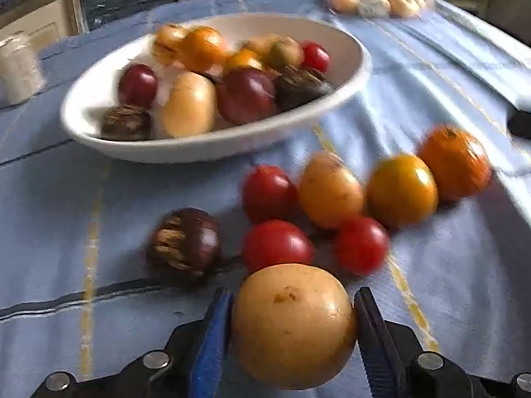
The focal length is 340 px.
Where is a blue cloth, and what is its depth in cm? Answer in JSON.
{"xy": [10, 276], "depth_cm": 15.9}
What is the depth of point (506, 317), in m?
0.137
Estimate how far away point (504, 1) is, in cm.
120.5
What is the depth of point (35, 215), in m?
0.193
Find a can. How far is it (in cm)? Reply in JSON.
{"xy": [19, 80], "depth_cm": 30.5}
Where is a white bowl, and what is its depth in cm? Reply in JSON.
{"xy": [90, 95], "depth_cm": 25.2}
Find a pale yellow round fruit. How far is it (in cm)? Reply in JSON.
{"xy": [294, 326], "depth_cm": 9.7}
